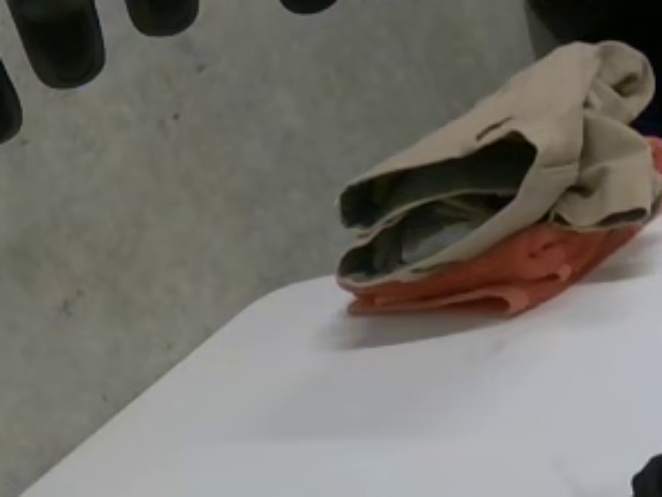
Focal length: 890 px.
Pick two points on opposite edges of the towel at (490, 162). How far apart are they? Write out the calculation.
Real size ≈ 19.9 cm
Opposite edges: (339, 200), (628, 128)
Apparent size = √((628 - 339)² + (200 - 128)²) = 298 px
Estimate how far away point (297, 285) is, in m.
0.942
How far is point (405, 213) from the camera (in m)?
0.605
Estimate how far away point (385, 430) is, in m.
0.530
